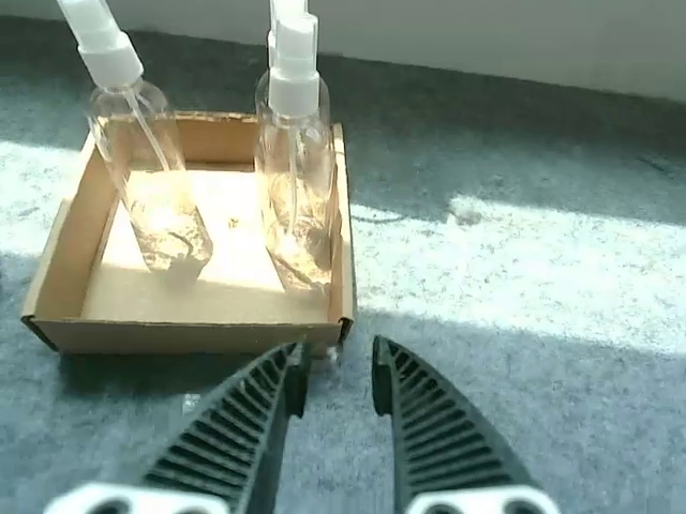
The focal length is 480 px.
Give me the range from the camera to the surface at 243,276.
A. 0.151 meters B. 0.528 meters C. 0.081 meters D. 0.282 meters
D. 0.282 meters
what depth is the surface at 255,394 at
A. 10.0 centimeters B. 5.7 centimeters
A. 10.0 centimeters
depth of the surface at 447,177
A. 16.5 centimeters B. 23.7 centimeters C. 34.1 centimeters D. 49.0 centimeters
C. 34.1 centimeters
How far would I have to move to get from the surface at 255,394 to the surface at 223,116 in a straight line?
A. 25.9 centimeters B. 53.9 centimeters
A. 25.9 centimeters
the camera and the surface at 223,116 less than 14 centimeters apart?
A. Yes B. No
B. No
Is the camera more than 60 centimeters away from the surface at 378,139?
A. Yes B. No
B. No
